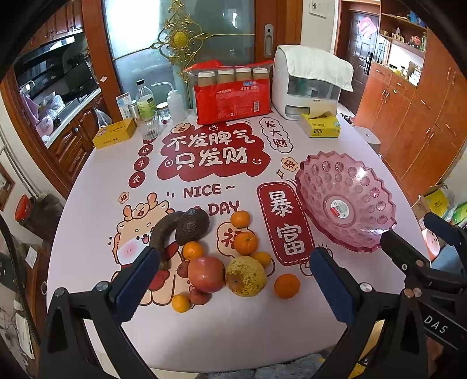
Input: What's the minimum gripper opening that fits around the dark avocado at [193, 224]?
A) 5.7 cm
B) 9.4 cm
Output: A)
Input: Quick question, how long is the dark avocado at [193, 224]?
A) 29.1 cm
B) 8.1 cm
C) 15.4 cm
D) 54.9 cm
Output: B)
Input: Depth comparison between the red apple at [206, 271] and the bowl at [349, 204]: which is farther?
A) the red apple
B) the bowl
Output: B)
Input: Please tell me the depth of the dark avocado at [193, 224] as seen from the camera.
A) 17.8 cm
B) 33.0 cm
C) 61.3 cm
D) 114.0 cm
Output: B)
